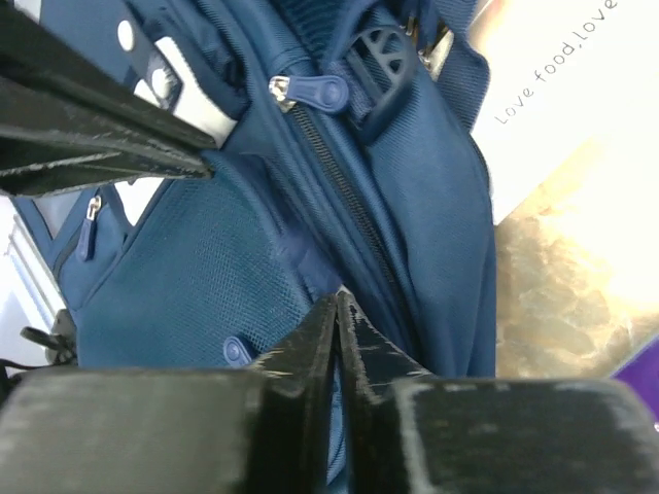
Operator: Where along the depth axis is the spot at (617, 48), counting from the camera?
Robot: Roughly 13.8 centimetres.
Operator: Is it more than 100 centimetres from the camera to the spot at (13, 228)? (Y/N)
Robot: N.
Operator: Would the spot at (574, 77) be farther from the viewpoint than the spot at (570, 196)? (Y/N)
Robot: N.
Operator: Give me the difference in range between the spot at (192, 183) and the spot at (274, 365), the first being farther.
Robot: About 10.8 centimetres further away.
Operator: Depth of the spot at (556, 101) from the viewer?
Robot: Estimated at 14.9 centimetres.
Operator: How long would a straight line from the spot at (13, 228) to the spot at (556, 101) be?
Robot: Around 66.0 centimetres.
